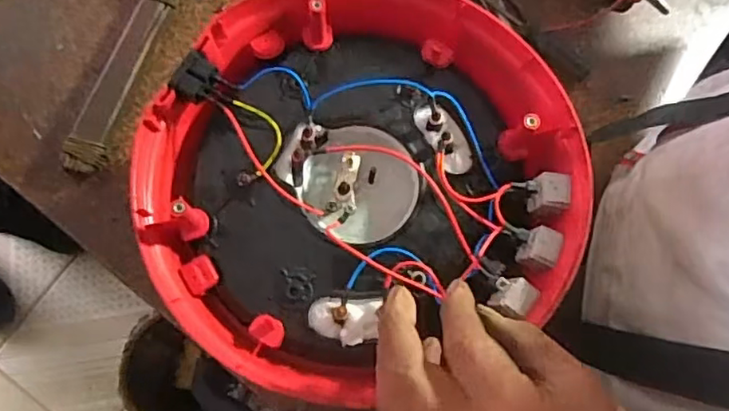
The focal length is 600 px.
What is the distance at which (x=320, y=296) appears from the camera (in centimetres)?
37.1

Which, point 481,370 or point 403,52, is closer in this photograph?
point 481,370

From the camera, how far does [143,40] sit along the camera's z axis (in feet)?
1.86

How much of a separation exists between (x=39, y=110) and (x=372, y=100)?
1.123 feet

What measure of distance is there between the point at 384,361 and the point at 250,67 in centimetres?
21.9

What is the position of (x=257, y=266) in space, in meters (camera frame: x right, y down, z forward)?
(-0.067, 0.038, 0.376)

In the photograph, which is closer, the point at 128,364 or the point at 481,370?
the point at 481,370

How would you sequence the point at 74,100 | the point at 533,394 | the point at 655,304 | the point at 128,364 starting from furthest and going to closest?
the point at 128,364
the point at 74,100
the point at 655,304
the point at 533,394

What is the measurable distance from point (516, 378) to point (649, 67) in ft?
1.50

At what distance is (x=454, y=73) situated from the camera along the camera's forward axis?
0.41m

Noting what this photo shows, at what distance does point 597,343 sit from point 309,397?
225 millimetres

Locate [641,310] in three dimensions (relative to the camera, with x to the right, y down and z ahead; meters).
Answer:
(0.180, 0.068, 0.392)

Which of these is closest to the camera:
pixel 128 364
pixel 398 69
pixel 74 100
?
pixel 398 69

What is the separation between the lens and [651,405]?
1.245 ft

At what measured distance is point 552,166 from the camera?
1.275 ft

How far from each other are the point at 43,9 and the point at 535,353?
56.7cm

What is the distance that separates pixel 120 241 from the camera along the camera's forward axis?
0.55 m

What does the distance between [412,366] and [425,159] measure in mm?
154

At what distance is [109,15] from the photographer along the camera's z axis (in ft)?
1.92

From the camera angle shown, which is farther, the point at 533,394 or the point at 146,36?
the point at 146,36

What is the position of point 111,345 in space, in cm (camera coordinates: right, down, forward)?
(-53.7, 29.7, 127.6)

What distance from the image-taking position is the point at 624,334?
16.23 inches

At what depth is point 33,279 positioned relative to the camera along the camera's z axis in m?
1.29
